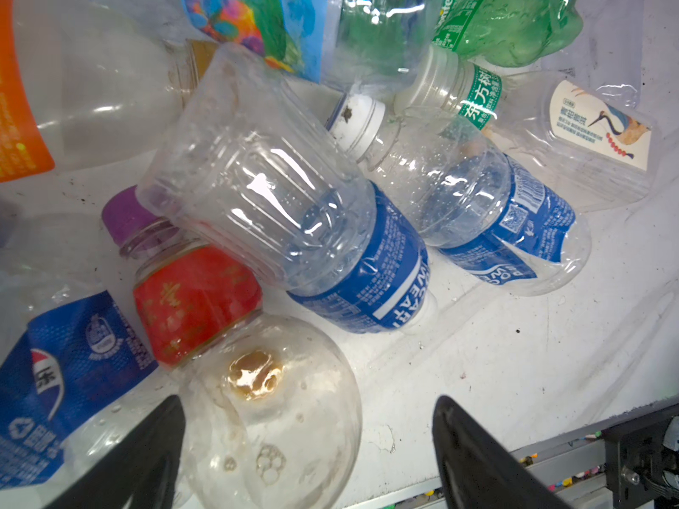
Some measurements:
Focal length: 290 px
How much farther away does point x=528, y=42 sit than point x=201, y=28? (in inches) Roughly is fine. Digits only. 3
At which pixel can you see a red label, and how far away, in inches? x=198, y=303, 4 inches
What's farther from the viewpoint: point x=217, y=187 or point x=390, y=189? point x=390, y=189
